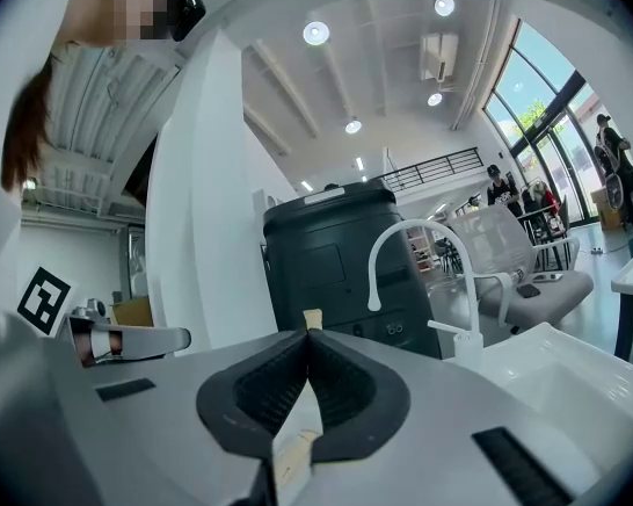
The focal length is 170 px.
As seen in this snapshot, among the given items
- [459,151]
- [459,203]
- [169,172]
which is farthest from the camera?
[459,203]

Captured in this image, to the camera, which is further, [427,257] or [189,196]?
[427,257]

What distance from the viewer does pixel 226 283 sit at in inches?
15.53

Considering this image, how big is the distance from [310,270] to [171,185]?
500 millimetres

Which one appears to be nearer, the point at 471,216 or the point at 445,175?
the point at 471,216

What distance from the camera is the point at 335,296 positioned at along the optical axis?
0.55 m

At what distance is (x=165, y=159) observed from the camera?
0.42 metres

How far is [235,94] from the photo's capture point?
0.59 m

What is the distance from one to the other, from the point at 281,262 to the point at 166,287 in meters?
0.36

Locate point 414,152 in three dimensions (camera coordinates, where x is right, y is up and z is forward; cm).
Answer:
(323.5, 323.2, 481.8)

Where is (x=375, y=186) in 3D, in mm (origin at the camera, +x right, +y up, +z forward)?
(188, 211, 521)

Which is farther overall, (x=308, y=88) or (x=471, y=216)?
(x=308, y=88)

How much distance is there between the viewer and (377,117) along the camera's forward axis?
451.4 cm

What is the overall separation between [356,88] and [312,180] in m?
3.27

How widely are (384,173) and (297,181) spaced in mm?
3084

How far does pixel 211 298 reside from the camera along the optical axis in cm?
34.3

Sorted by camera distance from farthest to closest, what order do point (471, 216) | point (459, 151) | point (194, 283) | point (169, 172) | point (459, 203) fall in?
point (459, 203), point (459, 151), point (471, 216), point (169, 172), point (194, 283)

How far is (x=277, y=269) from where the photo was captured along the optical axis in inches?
23.51

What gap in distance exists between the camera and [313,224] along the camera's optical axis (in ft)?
1.91

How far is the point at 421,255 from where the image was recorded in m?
4.94

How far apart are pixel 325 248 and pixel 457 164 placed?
628.2 centimetres

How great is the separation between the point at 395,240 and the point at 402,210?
5.42m

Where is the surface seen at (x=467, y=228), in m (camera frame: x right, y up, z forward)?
(0.829, 0.127, 0.787)
